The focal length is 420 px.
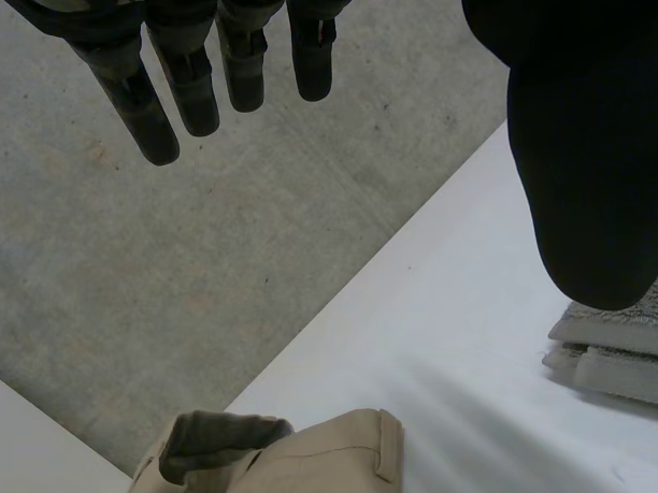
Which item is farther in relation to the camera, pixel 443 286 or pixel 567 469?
pixel 443 286

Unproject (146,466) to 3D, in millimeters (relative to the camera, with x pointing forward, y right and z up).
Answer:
(259, -114, -138)

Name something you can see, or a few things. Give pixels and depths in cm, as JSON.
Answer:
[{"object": "towel", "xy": [614, 350], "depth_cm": 21.4}, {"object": "beige garment", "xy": [292, 463], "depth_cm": 30.1}]

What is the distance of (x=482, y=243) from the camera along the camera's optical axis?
467 mm

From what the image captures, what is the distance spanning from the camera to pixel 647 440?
0.663 ft

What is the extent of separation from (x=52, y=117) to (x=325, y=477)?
59.3cm

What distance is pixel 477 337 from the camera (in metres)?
0.351

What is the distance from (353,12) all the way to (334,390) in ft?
1.922

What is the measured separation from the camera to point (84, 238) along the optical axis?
602mm

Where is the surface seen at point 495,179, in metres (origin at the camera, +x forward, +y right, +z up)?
(0.583, 0.229, 0.092)

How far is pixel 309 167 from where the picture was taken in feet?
2.242

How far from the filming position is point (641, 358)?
0.649ft

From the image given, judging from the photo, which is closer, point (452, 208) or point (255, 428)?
point (255, 428)

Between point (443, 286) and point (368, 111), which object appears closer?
point (443, 286)

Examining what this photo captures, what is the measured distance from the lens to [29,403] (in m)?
0.587

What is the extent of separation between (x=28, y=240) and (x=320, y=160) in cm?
44.2

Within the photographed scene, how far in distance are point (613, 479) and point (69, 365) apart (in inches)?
26.00

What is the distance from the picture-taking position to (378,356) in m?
0.443
